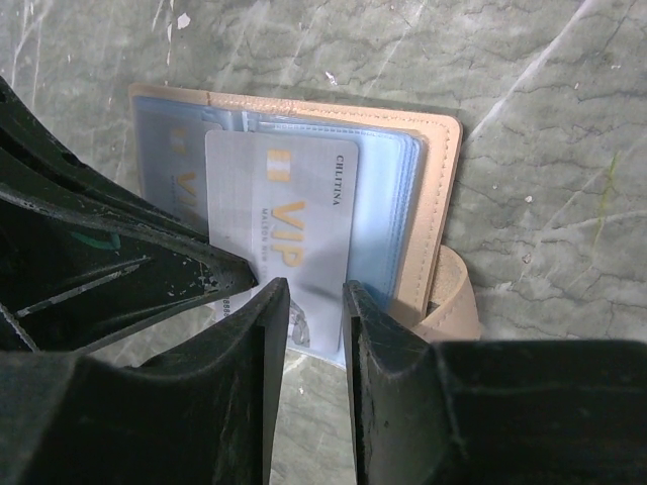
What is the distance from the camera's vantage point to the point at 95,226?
0.134 metres

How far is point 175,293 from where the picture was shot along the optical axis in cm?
15.2

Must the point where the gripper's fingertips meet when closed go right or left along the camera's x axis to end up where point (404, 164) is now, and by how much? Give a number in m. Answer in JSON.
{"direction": "right", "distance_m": 0.027}

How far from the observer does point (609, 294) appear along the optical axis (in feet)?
0.368

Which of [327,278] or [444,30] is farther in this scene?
[327,278]

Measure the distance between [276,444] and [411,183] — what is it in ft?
0.499

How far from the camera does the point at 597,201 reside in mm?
109

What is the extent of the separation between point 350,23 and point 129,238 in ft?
0.357

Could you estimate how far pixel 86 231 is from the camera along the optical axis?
13.7 cm

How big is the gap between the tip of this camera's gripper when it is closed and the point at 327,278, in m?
0.005

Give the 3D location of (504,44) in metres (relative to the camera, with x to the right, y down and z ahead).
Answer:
(0.051, -0.057, 0.114)

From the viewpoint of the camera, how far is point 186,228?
0.159m

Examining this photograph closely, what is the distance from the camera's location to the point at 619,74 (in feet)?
0.334

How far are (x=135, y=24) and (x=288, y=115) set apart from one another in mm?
112

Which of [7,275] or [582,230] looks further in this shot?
[7,275]

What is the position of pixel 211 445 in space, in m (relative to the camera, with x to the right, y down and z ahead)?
(-0.018, 0.032, 0.061)

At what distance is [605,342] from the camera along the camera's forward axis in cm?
3.6

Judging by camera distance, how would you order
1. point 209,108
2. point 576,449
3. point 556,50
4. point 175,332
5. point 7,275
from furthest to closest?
point 175,332, point 209,108, point 7,275, point 556,50, point 576,449

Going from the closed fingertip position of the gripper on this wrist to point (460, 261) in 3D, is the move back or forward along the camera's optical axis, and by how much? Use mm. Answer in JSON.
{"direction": "back", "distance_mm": 18}

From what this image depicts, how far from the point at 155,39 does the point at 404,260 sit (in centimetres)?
16.3

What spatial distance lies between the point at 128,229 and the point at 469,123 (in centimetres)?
12.0

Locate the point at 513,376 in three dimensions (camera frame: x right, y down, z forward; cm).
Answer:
(1.5, 1.1, 3.3)

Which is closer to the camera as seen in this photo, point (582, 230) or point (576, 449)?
point (576, 449)

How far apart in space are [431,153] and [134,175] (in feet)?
0.564

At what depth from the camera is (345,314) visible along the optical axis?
0.142 m

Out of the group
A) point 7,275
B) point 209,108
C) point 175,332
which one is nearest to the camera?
point 7,275

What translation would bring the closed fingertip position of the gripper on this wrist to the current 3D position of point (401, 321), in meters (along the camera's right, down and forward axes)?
(0.028, 0.012, -0.008)
